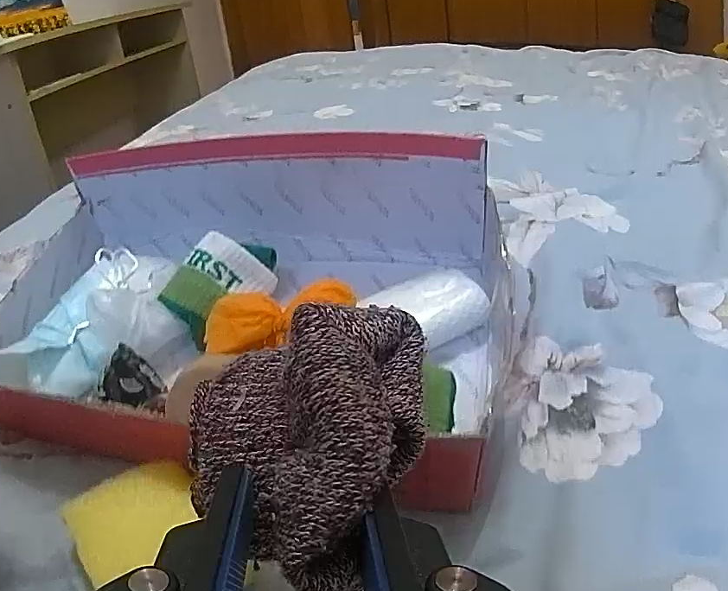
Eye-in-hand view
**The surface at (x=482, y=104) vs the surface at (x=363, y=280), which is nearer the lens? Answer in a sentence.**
I'd say the surface at (x=363, y=280).

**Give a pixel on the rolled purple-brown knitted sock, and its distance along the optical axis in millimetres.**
(x=314, y=403), 119 millimetres

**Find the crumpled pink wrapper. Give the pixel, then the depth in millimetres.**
I can't see the crumpled pink wrapper here.

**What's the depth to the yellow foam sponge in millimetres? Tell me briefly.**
183 millimetres from the camera.

